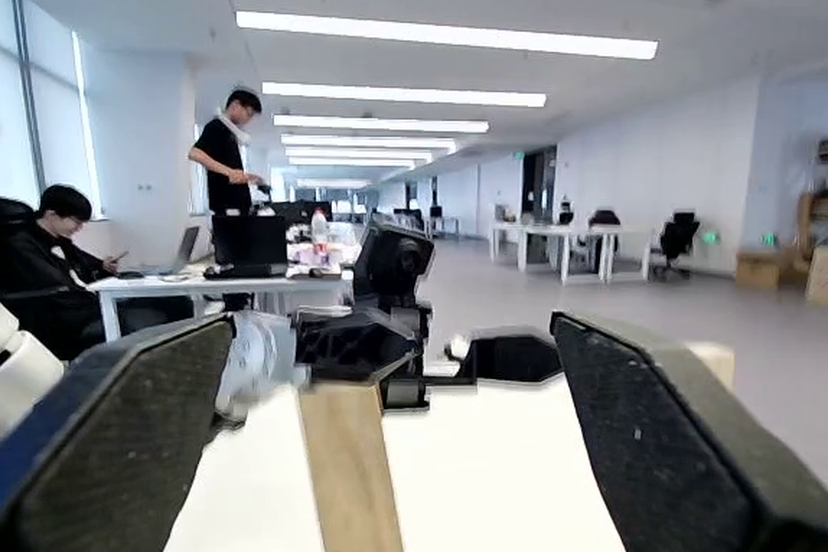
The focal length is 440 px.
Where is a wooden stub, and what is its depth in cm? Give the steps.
Location: (342, 415)
Endpoints: (319, 512), (393, 500)
Span in the image = √((393 − 319)² + (512 − 500)²) = 75 px
True span ≈ 3.8 cm
Distance = focal length × true span ÷ span in the image = 440 × 3.8 ÷ 75 = 22.3 cm
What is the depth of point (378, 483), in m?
0.22
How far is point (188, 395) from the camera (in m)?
0.08
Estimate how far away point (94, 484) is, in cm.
5.8
